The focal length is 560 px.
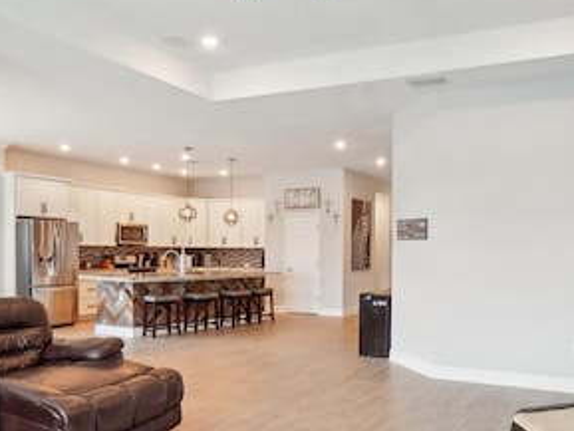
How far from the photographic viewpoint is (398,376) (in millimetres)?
5351

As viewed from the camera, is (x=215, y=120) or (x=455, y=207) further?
(x=215, y=120)

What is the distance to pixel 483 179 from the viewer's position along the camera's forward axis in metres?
5.25

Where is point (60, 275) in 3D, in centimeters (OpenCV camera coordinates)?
(-356, 101, 928)

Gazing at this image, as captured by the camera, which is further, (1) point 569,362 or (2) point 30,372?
(1) point 569,362

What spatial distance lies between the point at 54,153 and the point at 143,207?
6.59ft

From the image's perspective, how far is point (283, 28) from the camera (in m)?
4.99

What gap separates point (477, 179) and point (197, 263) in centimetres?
830

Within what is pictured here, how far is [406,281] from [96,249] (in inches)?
270

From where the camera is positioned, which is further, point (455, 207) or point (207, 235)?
point (207, 235)

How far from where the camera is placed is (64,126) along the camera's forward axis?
802 cm

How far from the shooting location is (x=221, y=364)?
19.8 feet

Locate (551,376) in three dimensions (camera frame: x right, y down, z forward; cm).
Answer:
(241, 146, 473)

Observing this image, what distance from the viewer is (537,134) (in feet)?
16.5

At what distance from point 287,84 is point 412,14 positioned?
160cm

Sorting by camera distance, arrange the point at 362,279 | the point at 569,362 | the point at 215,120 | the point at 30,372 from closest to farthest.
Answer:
the point at 30,372, the point at 569,362, the point at 215,120, the point at 362,279

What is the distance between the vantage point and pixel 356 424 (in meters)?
3.87

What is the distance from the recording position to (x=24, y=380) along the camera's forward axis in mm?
3431

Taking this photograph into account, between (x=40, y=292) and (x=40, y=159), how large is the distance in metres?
2.57

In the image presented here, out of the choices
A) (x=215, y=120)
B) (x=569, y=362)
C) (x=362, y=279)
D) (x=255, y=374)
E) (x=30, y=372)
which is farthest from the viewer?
(x=362, y=279)

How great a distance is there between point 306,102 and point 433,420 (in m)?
3.61

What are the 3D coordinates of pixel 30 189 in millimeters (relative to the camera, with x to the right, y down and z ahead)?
(-4044, -346, 9532)

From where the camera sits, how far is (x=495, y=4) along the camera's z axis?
14.2 feet
